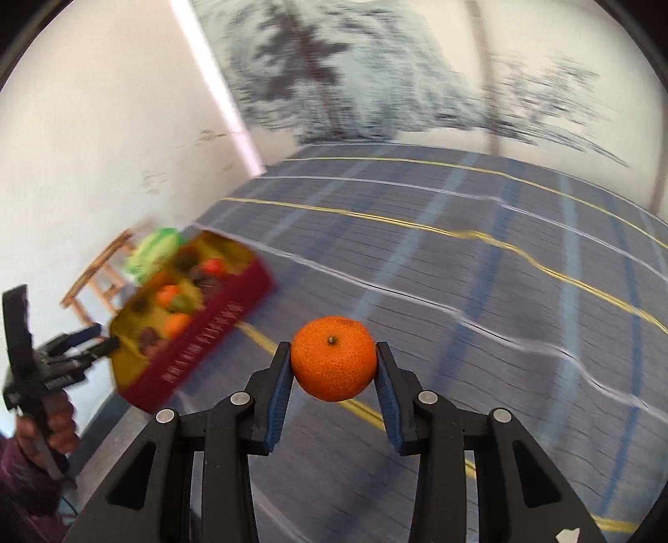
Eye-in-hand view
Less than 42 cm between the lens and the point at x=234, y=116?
no
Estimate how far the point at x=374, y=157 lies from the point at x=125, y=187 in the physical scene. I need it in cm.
96.5 cm
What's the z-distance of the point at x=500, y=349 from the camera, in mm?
173 mm
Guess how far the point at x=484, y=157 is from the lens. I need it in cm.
41.5 cm
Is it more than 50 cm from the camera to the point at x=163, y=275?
no
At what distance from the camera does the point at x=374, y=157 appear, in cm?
52.3 cm
